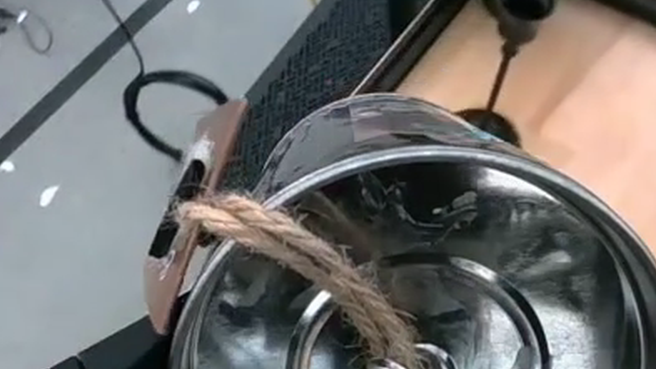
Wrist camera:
Input: The gripper is over the jute wick seen at column 309, row 269 and must go to the held can seen at column 426, row 346. Which way across the image should it move, right or left? Format: JSON
Output: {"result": "right"}
Input: For a viewer looking at a mirror reflection of this photo, which item sits on the right-hand side, the held can seen at column 426, row 346 or the jute wick seen at column 309, row 269? Format: JSON
Output: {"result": "the jute wick"}
